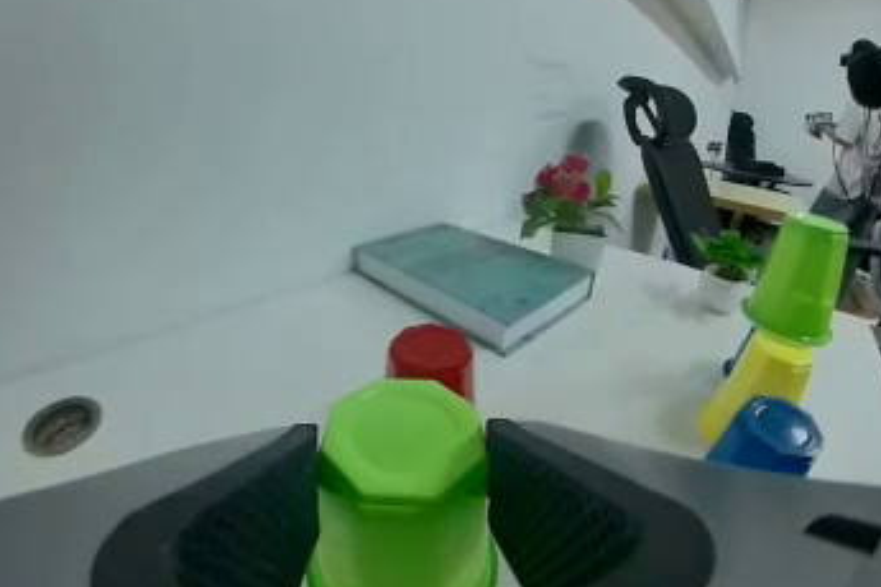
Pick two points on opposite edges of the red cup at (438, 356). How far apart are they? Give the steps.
Actual size ~ 4.6 cm
Edges: (392, 343), (471, 366)
Size in the image = sqrt((471 - 392)**2 + (366 - 343)**2) = 82 px
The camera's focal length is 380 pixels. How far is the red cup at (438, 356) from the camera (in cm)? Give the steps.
Distance = focal length * actual size / size in the image = 380 * 4.6 / 82 = 21.3 cm
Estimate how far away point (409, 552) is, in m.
0.083
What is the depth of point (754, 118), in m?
3.027
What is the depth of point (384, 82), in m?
0.465
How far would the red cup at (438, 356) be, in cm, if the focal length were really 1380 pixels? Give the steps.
Distance = focal length * actual size / size in the image = 1380 * 4.6 / 82 = 77.4 cm
